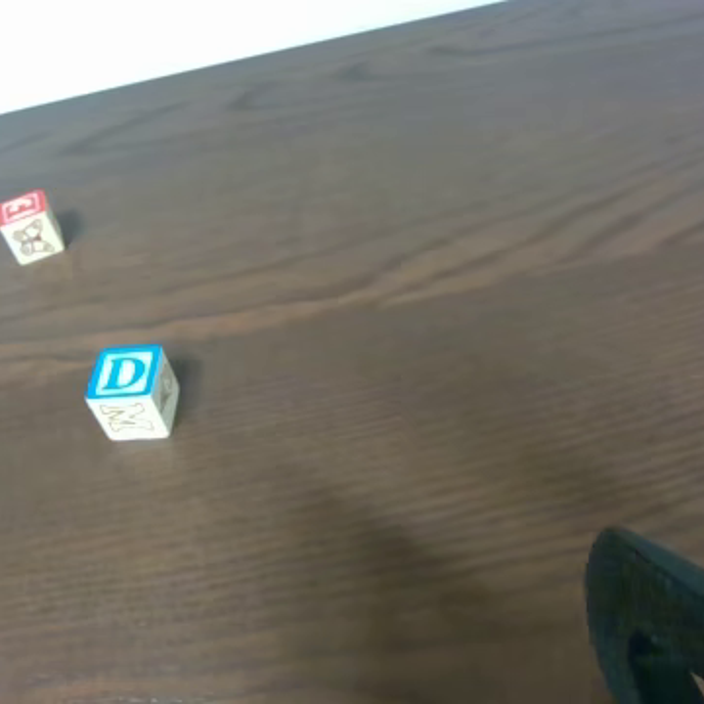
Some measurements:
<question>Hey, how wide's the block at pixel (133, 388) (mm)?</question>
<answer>41 mm.</answer>
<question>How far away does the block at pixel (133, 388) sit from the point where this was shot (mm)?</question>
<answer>269 mm.</answer>
